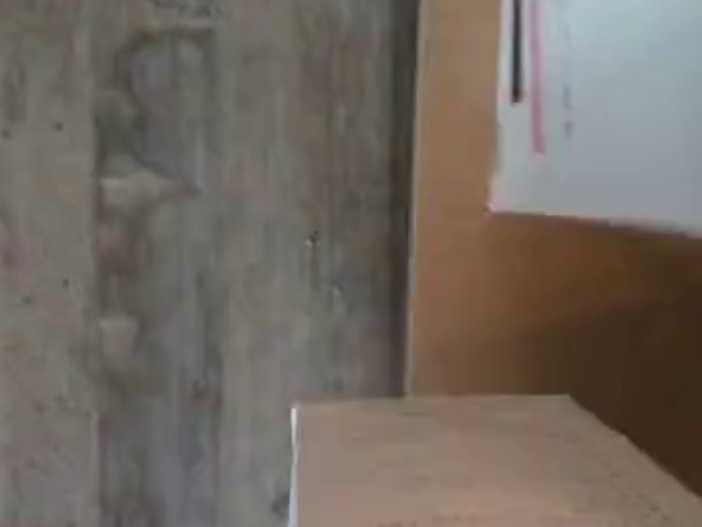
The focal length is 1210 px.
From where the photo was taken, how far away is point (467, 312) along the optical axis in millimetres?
322

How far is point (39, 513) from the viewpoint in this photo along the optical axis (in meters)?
0.387

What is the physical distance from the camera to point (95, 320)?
1.261ft

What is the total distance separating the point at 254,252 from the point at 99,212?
51mm

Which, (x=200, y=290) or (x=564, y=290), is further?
(x=200, y=290)

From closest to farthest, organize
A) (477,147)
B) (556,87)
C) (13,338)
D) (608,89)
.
1. (608,89)
2. (556,87)
3. (477,147)
4. (13,338)

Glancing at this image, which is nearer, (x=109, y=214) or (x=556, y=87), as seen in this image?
(x=556, y=87)

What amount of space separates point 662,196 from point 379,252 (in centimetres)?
21.5

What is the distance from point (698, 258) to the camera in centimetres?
32.2

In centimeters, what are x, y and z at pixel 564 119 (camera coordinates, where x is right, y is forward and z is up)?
(4.0, 23.6, 2.7)

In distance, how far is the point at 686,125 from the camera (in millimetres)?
169

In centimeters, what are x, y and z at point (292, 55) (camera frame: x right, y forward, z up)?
(-1.8, 38.5, 6.5)

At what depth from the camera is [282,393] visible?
392mm

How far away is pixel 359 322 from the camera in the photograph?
1.287ft

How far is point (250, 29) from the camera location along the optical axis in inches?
15.07

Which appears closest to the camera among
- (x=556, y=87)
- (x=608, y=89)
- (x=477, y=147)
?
(x=608, y=89)

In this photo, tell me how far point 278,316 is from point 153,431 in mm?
55

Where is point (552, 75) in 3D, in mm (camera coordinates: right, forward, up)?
(39, 243, 37)

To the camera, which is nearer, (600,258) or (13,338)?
(600,258)

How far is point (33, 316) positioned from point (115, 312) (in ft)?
0.086

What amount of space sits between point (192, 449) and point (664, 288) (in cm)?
15.9

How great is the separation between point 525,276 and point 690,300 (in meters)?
0.043

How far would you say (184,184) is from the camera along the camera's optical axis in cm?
38.4
